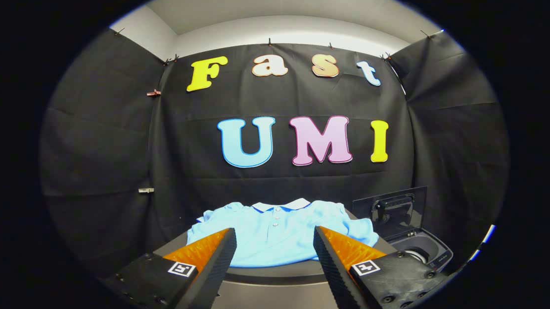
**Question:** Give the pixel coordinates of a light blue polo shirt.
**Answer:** 277,229

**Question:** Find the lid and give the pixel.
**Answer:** 392,210

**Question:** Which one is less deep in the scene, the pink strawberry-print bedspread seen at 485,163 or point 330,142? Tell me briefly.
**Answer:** I'd need a view that shows the pink strawberry-print bedspread, and this one doesn't.

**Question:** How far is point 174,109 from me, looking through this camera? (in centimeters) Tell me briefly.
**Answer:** Close to 90.6 cm.

